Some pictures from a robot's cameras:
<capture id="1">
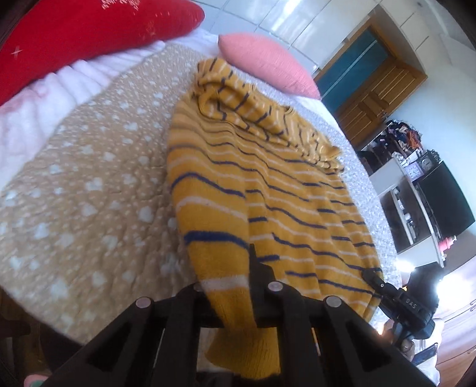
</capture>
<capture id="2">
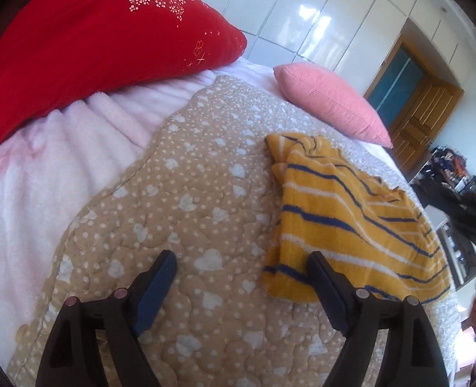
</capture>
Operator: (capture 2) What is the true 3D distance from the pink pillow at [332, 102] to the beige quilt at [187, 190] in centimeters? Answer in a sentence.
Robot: The direct distance between the pink pillow at [332, 102] and the beige quilt at [187, 190] works out to 48.1 centimeters.
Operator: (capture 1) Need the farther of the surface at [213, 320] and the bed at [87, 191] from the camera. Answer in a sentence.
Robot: Ranking the surface at [213, 320] and the bed at [87, 191] by depth, the farther comes out as the bed at [87, 191].
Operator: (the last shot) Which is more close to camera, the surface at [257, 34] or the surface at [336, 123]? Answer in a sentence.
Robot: Comparing the surface at [257, 34] with the surface at [336, 123], the nearer to the camera is the surface at [336, 123].
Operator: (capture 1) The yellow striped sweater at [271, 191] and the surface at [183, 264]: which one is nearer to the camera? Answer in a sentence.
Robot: Comparing the yellow striped sweater at [271, 191] and the surface at [183, 264], the smaller distance from the camera belongs to the surface at [183, 264].
